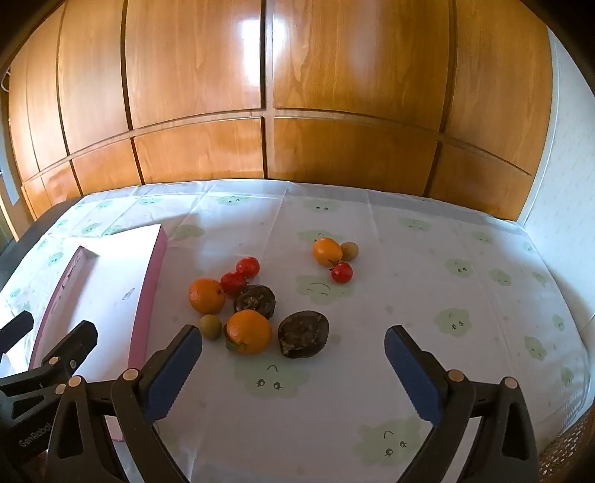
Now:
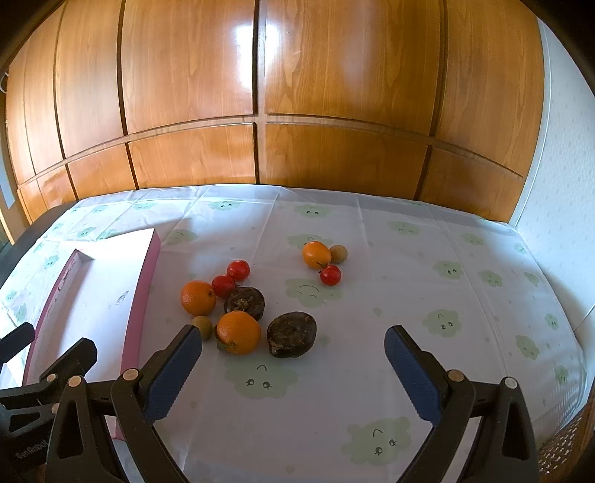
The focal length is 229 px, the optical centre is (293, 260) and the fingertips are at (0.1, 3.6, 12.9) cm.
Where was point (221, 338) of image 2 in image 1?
[231, 337]
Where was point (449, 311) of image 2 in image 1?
[459, 310]
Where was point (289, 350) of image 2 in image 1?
[301, 350]
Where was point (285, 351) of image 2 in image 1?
[296, 351]
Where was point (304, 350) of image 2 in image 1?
[316, 350]
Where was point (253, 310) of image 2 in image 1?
[263, 308]
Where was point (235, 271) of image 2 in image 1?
[244, 268]
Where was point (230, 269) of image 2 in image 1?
[239, 266]
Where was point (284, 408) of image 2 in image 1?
[295, 409]
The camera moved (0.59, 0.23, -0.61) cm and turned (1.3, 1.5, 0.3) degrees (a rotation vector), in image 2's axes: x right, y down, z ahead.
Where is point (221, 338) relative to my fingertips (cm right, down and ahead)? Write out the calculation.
In image 1: (231, 337)
Lens distortion: small
Without the rotation = (231, 337) rotated by (-1.3, -1.5, -0.3) degrees = (224, 344)
Shift in y = 344 - 338 = 6 px, too small to triangulate
Depth by eye: about 18.7 cm
Right of the camera: about -6.3 cm
Down from the camera: about 6.9 cm
From the fingertips = (right, down, depth) - fingertips = (-6.3, 6.9, 18.7) - (0.1, 3.6, 12.9) = (-6.4, 3.3, 5.8) cm
Would the fingertips close on that exact spot? no
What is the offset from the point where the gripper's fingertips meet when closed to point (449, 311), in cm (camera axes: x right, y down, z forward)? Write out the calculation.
In image 1: (459, 310)
Lens distortion: too large to triangulate
Depth by eye: about 24.9 cm
Right of the camera: about 20.8 cm
Down from the camera: about 6.9 cm
From the fingertips = (right, down, depth) - fingertips = (20.8, 6.9, 24.9) - (0.1, 3.6, 12.9) = (20.7, 3.3, 12.0) cm
Would the fingertips close on that exact spot? no
